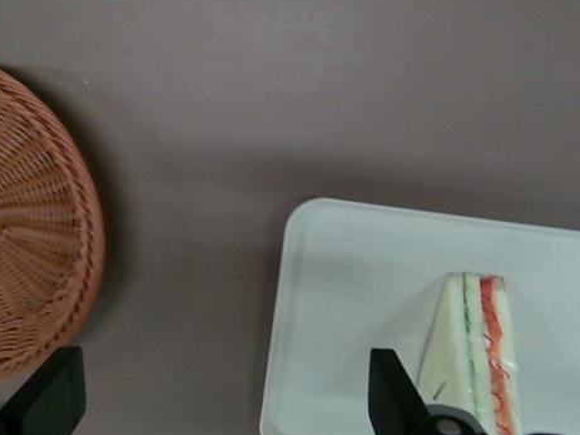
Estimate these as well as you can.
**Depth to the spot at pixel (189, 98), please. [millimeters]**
Maybe 408 millimeters.

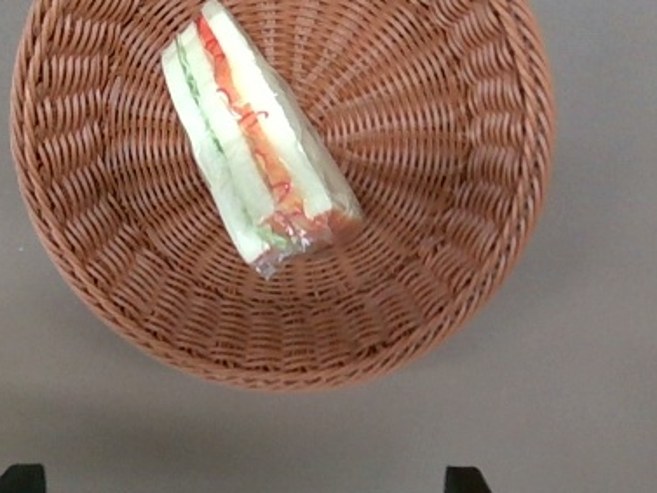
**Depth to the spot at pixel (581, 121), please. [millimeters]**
Maybe 412 millimeters.

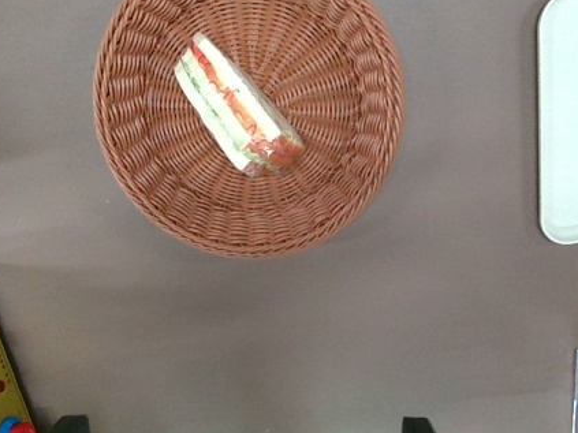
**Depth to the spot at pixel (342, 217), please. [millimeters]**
Maybe 537 millimeters.

